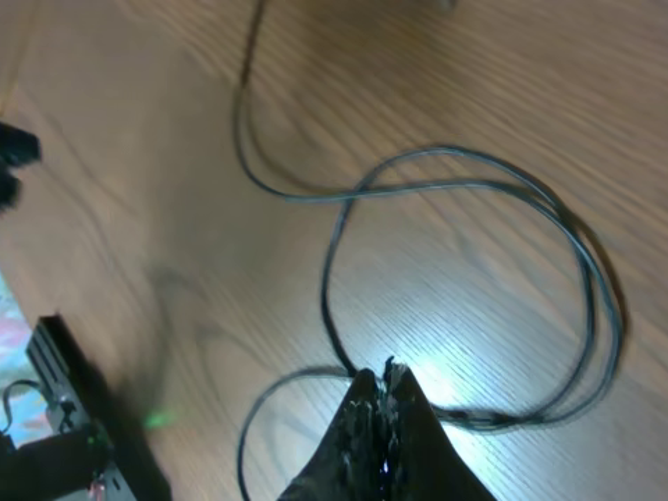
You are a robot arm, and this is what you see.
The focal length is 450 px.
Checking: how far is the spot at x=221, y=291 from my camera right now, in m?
0.445 m
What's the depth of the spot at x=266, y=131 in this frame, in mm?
421 mm
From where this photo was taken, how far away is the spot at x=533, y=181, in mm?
282 mm
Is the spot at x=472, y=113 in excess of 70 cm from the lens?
nope
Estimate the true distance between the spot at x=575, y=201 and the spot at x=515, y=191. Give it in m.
0.037 m
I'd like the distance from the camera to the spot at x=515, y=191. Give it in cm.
28.8 cm
